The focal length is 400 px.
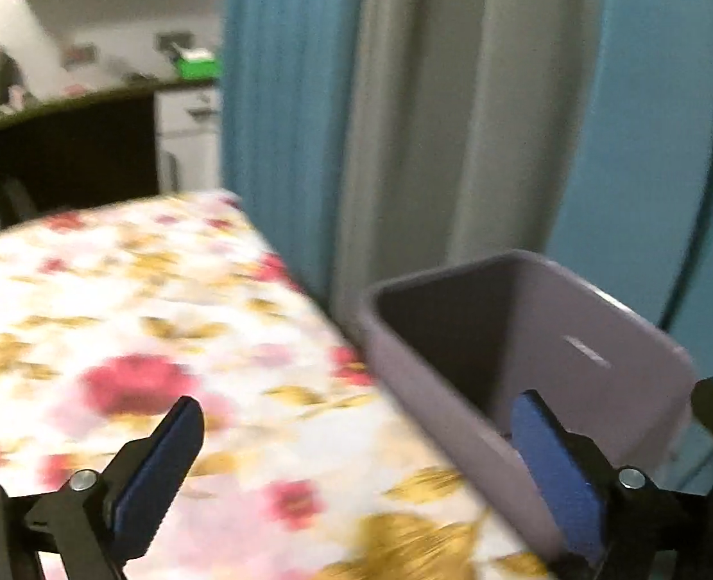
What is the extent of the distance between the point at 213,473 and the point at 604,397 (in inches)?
13.97

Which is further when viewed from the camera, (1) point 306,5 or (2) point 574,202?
(1) point 306,5

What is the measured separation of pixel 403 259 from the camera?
48.2 cm

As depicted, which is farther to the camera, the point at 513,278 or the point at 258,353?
the point at 513,278

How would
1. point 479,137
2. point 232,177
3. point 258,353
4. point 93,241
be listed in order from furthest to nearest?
point 232,177 → point 93,241 → point 479,137 → point 258,353

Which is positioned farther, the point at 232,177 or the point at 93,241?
the point at 232,177

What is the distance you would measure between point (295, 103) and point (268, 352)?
51.1 cm

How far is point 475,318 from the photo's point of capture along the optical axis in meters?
0.365

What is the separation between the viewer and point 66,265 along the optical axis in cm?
34.2

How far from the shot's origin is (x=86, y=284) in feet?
1.038

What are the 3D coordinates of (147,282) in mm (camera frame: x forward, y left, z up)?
(332, 197, 8)

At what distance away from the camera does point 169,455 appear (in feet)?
0.278

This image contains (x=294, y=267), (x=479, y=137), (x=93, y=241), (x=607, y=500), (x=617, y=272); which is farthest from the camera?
(x=294, y=267)

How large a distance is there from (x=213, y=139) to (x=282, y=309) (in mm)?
1115

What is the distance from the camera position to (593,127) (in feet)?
0.917

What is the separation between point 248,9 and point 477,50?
0.772 meters

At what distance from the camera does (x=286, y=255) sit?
30.67 inches

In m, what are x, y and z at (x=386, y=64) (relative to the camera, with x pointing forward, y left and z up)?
(0.366, -0.032, 0.240)

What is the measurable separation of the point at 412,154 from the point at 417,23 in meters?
0.151

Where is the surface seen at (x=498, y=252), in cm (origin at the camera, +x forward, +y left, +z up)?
(35.6, -13.6, 3.6)

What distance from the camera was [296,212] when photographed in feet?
2.271

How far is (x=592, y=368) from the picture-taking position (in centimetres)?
33.3

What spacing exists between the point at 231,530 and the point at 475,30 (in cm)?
45.3
